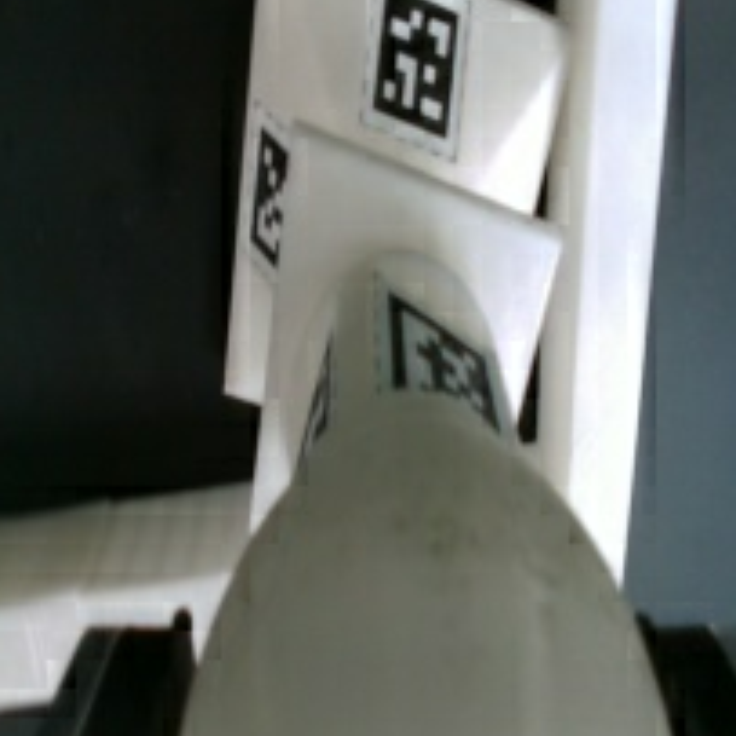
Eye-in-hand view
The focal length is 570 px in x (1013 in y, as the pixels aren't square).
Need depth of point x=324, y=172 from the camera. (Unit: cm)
The depth of point x=324, y=172 is 12 centimeters.
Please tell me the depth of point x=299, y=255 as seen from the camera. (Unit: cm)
Along the camera's viewing axis, point x=299, y=255 is 13 centimeters out.
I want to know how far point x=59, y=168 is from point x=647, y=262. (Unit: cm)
The vector from point x=59, y=168 to point x=647, y=262 has a length of 17 centimeters.
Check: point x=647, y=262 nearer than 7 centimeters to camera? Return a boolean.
false
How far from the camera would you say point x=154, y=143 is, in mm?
Point x=154, y=143 sits 176 millimeters from the camera.
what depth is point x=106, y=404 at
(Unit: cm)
The estimated depth of point x=106, y=404 from the camera is 20 centimeters.
